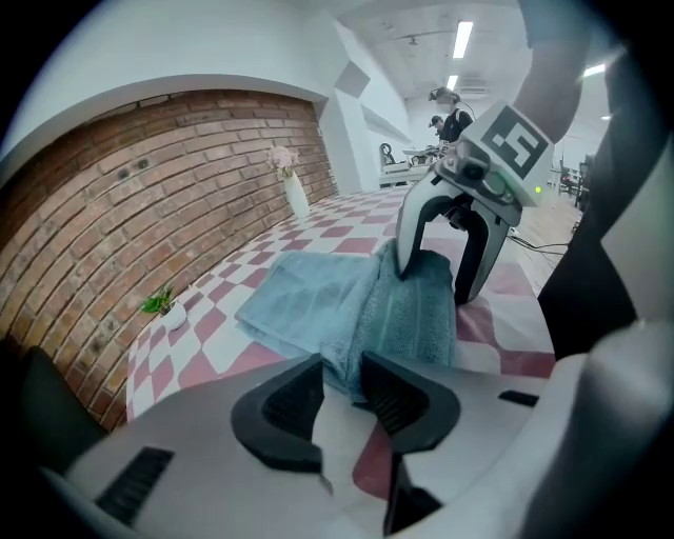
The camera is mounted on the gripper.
Which object has the greater depth, the surface at <470, 235> or the surface at <256, 139>?
=> The surface at <256, 139>.
Give me the range from the camera to the surface at <402, 230>. Measure in millimetres. A rough figure will do. Write numbers in words.
=> One hundred fifty millimetres.
does the surface at <349, 172> exceed 2000 millimetres in distance from the camera
=> No.
In terms of depth, which comes first from the camera: the surface at <233, 144> or the surface at <336, 272>?
=> The surface at <336, 272>.
